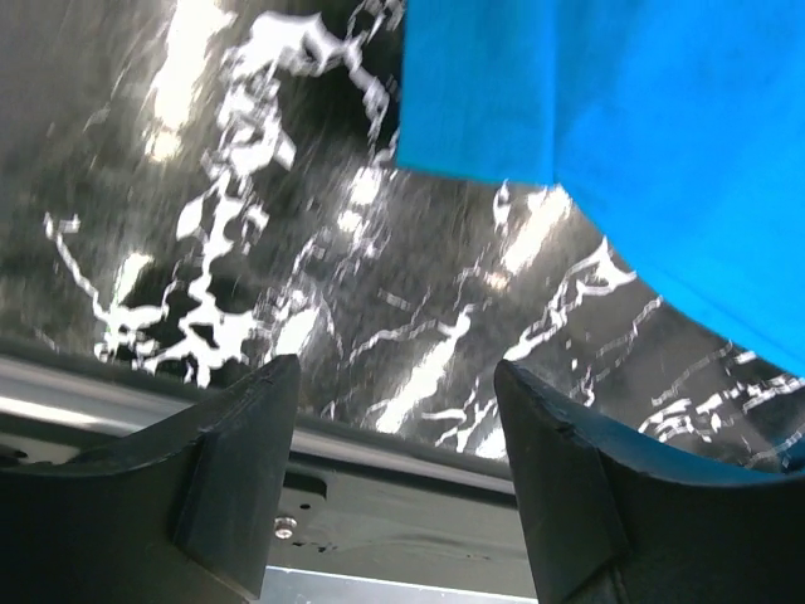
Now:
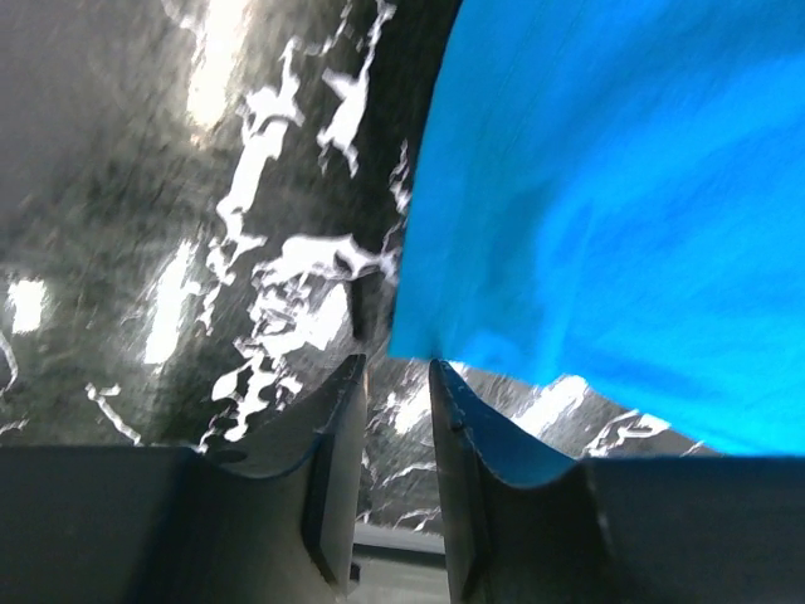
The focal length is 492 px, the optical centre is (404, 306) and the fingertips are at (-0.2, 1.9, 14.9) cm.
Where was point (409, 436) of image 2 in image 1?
[375, 290]
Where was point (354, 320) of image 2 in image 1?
[320, 128]
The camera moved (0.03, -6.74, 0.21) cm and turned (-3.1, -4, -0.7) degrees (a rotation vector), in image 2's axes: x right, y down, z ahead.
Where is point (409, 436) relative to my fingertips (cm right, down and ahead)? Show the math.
Same point in image 1: (375, 290)
Lens distortion: small
With the camera's turn undone = (375, 290) rotated by (3.1, 4, 0.7) degrees = (410, 263)
Disparity in y = 263 - 436 = -173 px
Pixels from centre = 263 - 306 = -43 px
Depth = (focal length × move down - pixels from centre × move ahead) / disparity = (492 × (-6.74) - (-43) × 0.21) / (-173) = (-3316.08 - (-9.03)) / (-173) = -3307.05 / (-173) = 19.1 cm
Right of the camera = (x - centre x) × depth / focal length = (409 - 404) × 19.1 / 492 = 0.2 cm
Down from the camera = (y - centre y) × depth / focal length = (436 - 306) × 19.1 / 492 = 5.0 cm
From the fingertips = (right, down, depth) - fingertips = (0.2, 5.0, 19.1) - (-0.2, 1.9, 14.9) = (0.4, 3.1, 4.2) cm
If I closed now, would that point be between the fingertips? no
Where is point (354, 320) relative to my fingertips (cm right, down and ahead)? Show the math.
Same point in image 1: (320, 128)
Lens distortion: small
With the camera's turn undone = (320, 128) rotated by (3.1, 4, 0.7) degrees = (356, 98)
Disparity in y = 98 - 320 = -222 px
Pixels from centre = 98 - 306 = -208 px
Depth = (focal length × move down - pixels from centre × move ahead) / disparity = (492 × (-6.74) - (-208) × 0.21) / (-222) = (-3316.08 - (-43.68)) / (-222) = -3272.4 / (-222) = 14.7 cm
Right of the camera = (x - centre x) × depth / focal length = (354 - 404) × 14.7 / 492 = -1.5 cm
Down from the camera = (y - centre y) × depth / focal length = (320 - 306) × 14.7 / 492 = 0.4 cm
From the fingertips = (right, down, depth) - fingertips = (-1.5, 0.4, 14.7) - (-0.2, 1.9, 14.9) = (-1.3, -1.5, -0.2) cm
If I closed now, would that point be between the fingertips? maybe
